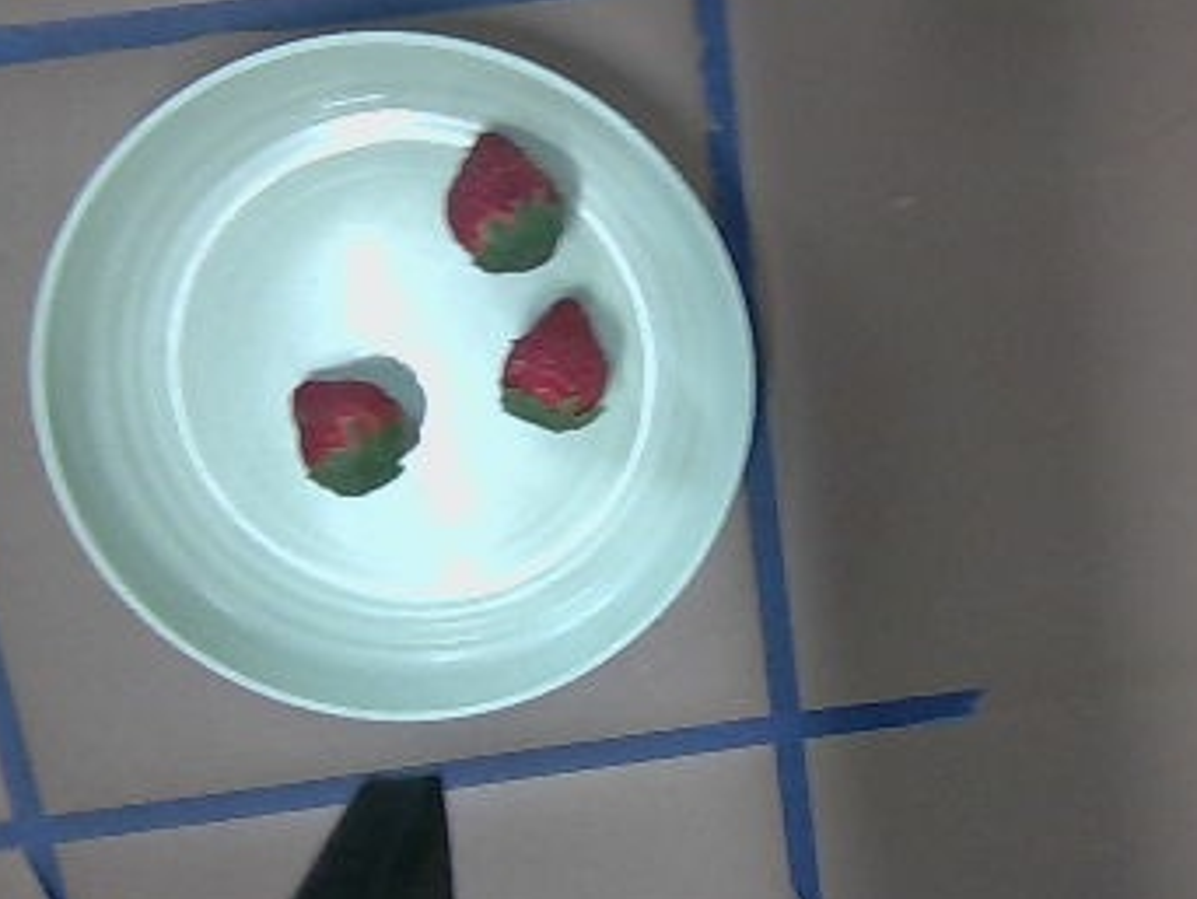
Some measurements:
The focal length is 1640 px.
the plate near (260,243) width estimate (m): 0.198
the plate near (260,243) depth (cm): 46.0
